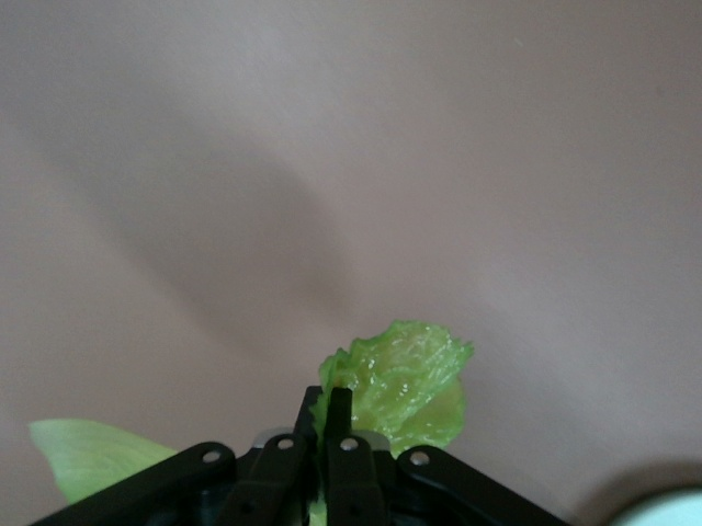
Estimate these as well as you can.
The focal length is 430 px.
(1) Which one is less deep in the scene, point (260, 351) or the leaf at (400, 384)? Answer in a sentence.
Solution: That's the leaf at (400, 384).
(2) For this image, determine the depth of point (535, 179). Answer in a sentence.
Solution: That's 310 millimeters.
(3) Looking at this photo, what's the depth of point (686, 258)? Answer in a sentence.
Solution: That's 318 millimeters.
